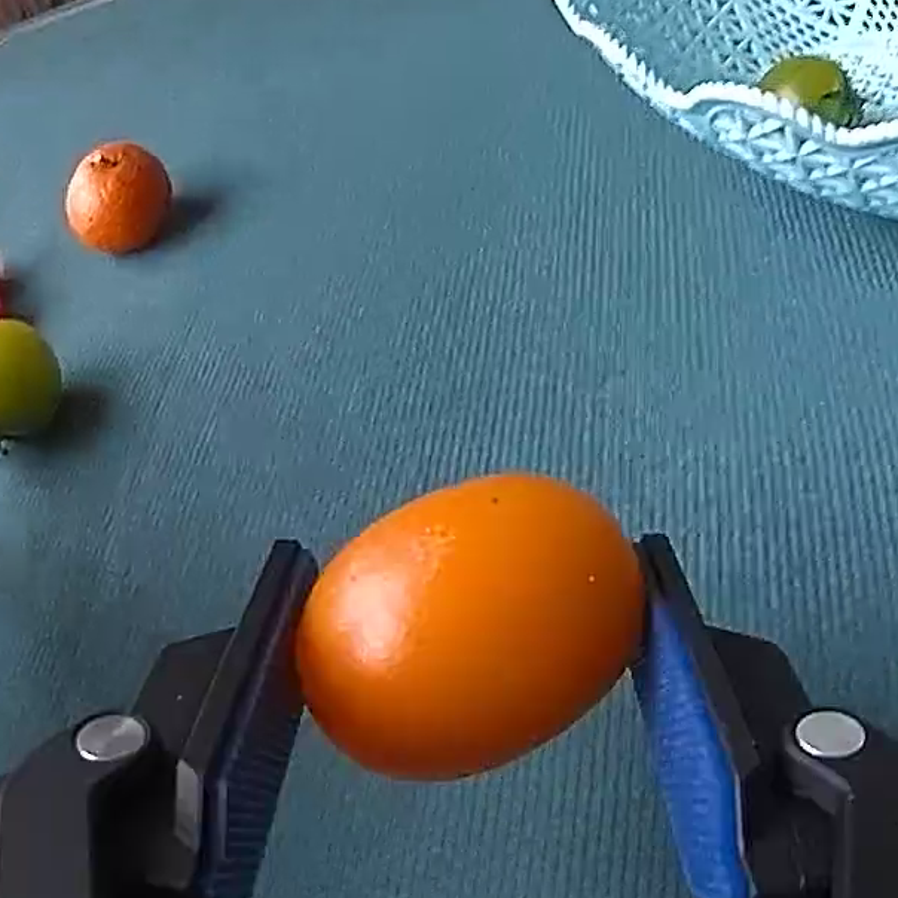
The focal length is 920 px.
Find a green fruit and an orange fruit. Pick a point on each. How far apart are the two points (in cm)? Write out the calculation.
Green fruit: pixel (3, 376), depth ~ 23.4 cm
Orange fruit: pixel (482, 611), depth ~ 9.5 cm
Gap in the image plane ~ 13.3 cm
Depth gap = 23.4 - 9.5 = 13.9 cm
Distance = sqrt(gap in the image plane**2 + depth gap**2) = sqrt(13.3**2 + 13.9**2) = 19.2 cm
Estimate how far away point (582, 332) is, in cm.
22.4
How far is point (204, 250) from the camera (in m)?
0.297
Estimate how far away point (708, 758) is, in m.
0.074
